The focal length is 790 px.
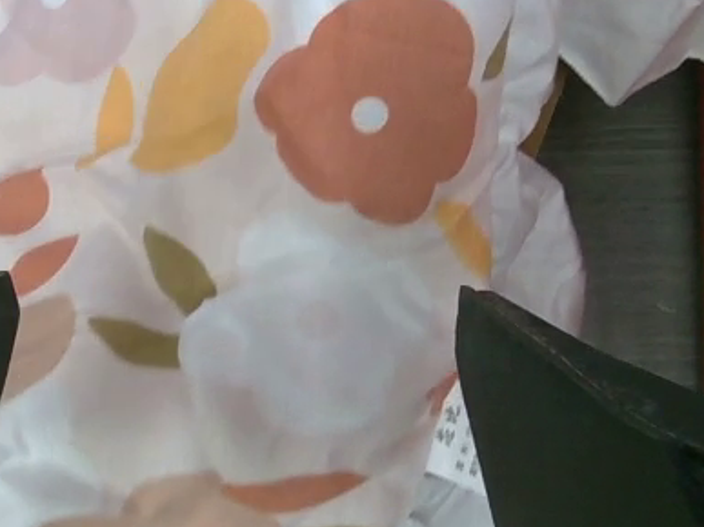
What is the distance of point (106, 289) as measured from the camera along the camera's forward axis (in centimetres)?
21.6

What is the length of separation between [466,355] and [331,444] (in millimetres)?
82

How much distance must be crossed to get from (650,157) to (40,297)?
0.302m

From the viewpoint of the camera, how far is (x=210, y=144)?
213mm

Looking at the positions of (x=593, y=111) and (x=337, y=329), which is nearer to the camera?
(x=337, y=329)

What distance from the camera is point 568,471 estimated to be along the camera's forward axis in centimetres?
10.4

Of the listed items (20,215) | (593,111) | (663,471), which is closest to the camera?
(663,471)

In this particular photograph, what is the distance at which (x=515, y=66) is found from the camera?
214mm

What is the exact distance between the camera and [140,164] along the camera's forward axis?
22.2 cm

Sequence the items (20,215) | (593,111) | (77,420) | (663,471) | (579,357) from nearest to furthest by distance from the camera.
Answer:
(663,471) < (579,357) < (77,420) < (20,215) < (593,111)

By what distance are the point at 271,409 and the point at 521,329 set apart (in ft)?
0.349

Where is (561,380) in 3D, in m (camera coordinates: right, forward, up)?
(0.026, 0.105, -0.015)

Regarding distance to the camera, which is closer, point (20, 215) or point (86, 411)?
point (86, 411)

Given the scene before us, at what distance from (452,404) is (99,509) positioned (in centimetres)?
11.1

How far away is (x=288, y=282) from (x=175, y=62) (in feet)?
0.233

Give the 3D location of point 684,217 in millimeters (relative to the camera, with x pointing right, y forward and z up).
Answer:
(156, 396, 23)

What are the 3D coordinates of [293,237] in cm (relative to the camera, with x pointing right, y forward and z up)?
(-1.6, 21.1, 0.7)

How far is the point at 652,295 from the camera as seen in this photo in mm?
392

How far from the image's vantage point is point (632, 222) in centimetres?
39.7

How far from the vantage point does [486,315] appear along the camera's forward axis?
0.135 metres

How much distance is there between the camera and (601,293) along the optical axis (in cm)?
39.4

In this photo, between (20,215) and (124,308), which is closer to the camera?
(124,308)

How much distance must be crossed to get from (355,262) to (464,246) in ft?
0.097
